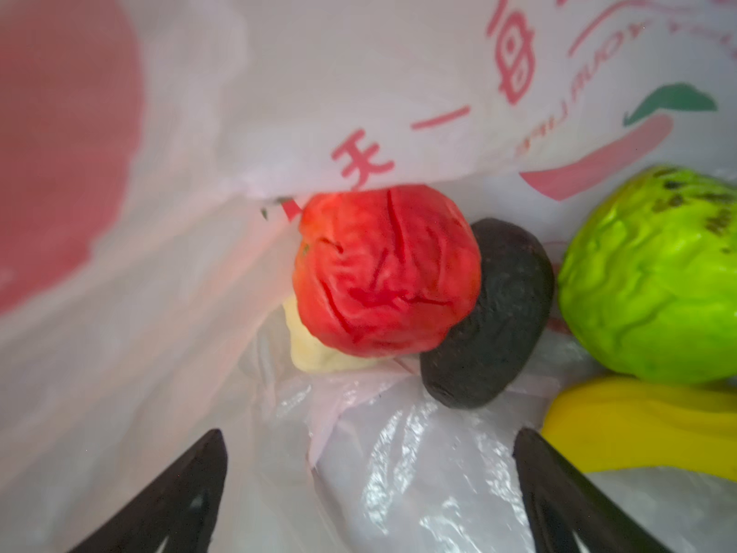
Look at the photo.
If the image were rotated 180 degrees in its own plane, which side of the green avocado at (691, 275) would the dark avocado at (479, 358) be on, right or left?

right

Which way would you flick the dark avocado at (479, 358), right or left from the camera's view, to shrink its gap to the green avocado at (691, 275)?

right

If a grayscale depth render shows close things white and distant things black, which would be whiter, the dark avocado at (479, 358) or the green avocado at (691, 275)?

the green avocado

